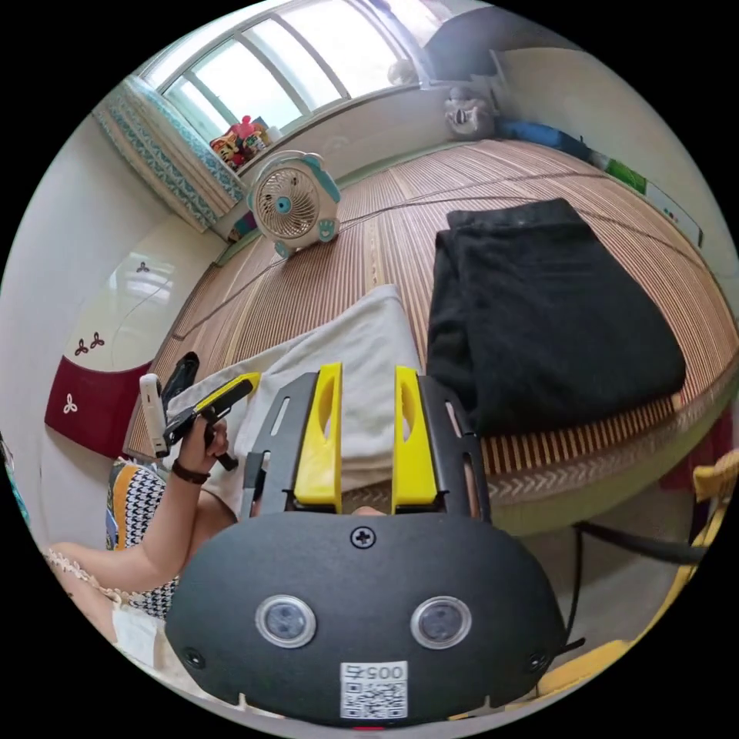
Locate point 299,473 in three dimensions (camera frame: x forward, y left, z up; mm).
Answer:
(66, 24, -33)

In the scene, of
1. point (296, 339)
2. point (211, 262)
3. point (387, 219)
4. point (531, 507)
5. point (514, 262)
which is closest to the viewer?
point (531, 507)

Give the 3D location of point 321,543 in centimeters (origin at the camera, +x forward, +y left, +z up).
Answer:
(4.2, 1.2, -4.2)

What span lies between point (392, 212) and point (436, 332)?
447 mm

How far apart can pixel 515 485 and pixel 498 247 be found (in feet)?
0.932

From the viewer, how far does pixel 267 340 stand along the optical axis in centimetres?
45.0

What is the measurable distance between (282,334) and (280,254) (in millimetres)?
353

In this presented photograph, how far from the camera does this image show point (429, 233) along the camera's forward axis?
369 mm

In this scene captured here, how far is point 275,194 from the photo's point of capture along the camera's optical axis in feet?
1.492

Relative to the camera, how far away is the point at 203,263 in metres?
1.147

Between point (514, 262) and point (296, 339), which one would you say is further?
point (296, 339)

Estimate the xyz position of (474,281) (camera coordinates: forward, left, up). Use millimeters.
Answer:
(224, -122, 108)

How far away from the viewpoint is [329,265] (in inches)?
18.80

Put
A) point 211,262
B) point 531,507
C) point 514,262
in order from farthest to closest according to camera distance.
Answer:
point 211,262, point 514,262, point 531,507

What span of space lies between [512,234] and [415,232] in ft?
0.706

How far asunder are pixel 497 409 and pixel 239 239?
1.999 meters

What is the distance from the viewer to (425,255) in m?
0.344

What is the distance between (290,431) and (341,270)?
439 mm

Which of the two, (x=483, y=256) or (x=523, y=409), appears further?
(x=483, y=256)

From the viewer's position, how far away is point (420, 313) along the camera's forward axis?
0.974ft

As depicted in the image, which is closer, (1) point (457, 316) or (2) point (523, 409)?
(2) point (523, 409)

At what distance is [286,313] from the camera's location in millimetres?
462

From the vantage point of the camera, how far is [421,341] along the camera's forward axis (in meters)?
0.279
